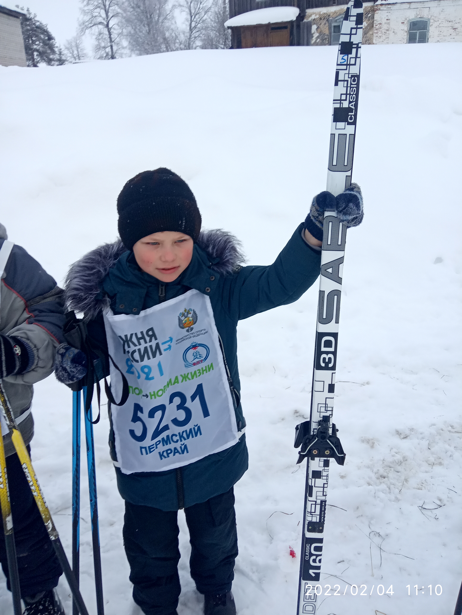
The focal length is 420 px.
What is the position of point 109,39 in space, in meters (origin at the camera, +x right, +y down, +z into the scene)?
(-7.38, -16.34, 25.64)

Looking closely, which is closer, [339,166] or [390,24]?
[339,166]

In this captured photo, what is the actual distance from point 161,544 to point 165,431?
0.48m

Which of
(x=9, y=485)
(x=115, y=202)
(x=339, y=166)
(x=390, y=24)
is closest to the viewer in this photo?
(x=339, y=166)

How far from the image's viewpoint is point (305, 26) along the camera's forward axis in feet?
58.0

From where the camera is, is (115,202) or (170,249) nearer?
(170,249)

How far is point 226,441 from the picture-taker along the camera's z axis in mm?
1650

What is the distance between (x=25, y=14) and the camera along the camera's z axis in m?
21.4

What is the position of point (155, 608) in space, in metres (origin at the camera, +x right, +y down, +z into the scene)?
(-0.31, 1.25, 1.74)

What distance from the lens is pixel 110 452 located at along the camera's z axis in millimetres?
1844

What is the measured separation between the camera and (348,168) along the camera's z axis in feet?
4.52

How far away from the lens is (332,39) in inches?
703

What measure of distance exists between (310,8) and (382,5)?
2.85 metres

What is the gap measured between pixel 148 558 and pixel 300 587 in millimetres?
633

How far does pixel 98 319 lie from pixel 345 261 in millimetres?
4322

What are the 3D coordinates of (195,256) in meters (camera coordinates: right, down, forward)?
(-0.13, -0.19, 1.58)

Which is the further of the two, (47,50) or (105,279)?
(47,50)

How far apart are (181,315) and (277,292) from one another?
0.36 metres

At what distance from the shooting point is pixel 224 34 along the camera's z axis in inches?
1055

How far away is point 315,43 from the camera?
1792cm

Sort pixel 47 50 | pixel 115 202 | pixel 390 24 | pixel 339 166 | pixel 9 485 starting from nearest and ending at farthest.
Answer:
pixel 339 166 < pixel 9 485 < pixel 115 202 < pixel 390 24 < pixel 47 50

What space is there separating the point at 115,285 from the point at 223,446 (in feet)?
2.44

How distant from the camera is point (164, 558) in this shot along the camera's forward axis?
1689 mm
